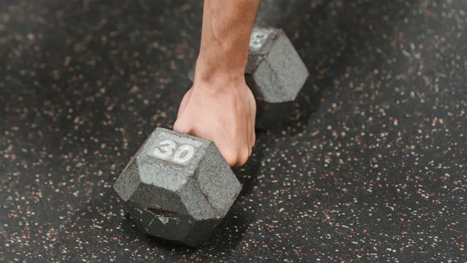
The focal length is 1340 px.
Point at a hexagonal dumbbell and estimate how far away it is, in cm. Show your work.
Position in the image: (178, 187)
Endpoints: (129, 161), (227, 212)
Size in pixels = sqrt((227 - 129)^2 + (212 - 161)^2) = 110 px
Physical size: about 11.5 cm
Distance from the camera = focal length * physical size / size in pixels = 1340 * 11.5 / 110 = 140.1 cm
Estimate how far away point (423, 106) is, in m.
1.579
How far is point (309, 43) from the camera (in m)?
1.695
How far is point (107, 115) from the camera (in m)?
1.618
